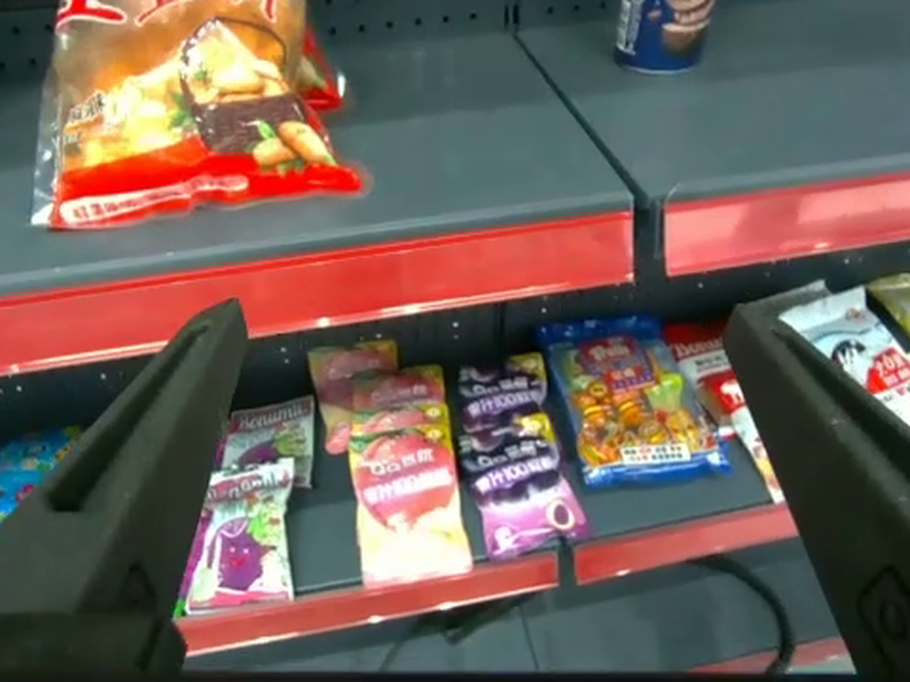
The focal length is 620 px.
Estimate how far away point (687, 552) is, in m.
0.663
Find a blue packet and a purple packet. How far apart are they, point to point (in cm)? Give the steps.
Blue packet: pixel (643, 427), depth ≈ 68.9 cm
Purple packet: pixel (501, 389), depth ≈ 75.2 cm
Gap across the image ≈ 15.6 cm
Depth gap = 75.2 − 68.9 = 6.3 cm
Straight-line distance = √(gap across the image² + depth gap²) = √(15.6² + 6.3²) = 16.8 cm
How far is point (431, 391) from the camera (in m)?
0.751
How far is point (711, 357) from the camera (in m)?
0.773
